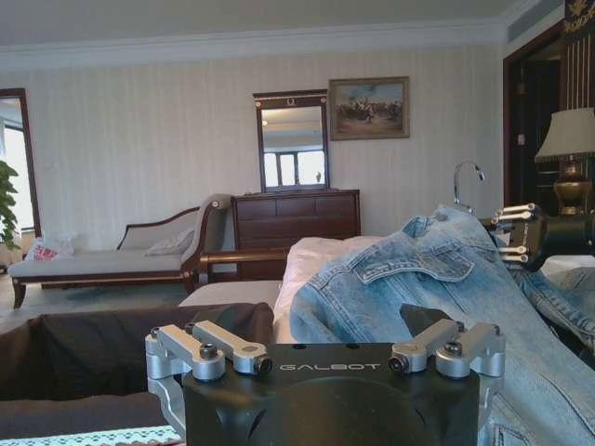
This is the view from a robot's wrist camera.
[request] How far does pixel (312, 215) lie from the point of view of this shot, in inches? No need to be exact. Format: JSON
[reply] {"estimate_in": 129}
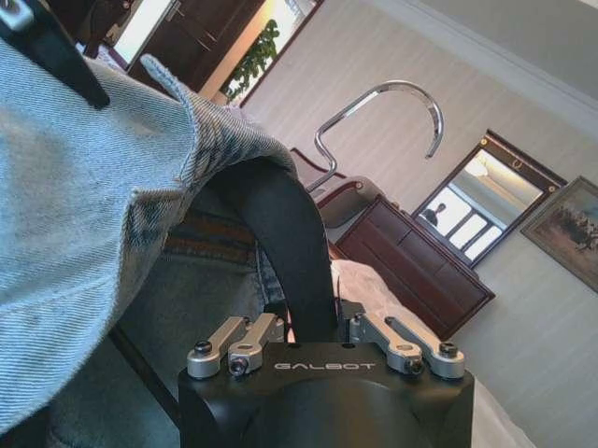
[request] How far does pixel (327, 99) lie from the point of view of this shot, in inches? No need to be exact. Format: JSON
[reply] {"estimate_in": 150}
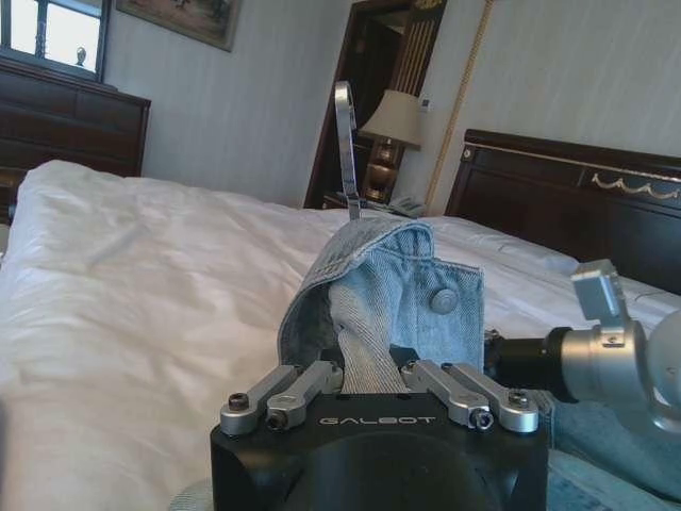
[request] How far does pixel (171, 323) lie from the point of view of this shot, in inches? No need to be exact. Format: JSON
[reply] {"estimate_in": 21}
